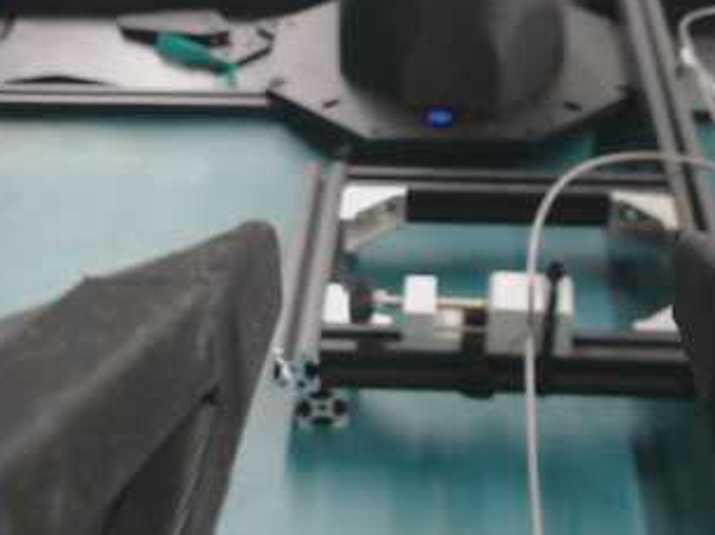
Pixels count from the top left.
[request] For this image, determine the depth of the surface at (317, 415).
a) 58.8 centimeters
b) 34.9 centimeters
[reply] a
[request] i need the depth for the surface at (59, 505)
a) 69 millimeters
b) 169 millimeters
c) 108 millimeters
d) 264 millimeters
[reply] c
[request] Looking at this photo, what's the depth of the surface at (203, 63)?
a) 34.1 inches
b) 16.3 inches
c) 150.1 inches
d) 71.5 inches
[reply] a
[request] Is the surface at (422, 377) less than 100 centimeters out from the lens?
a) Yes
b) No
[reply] a
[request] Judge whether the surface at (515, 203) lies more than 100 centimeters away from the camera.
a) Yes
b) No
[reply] b
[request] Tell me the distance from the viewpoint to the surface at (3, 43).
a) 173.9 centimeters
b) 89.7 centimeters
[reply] b
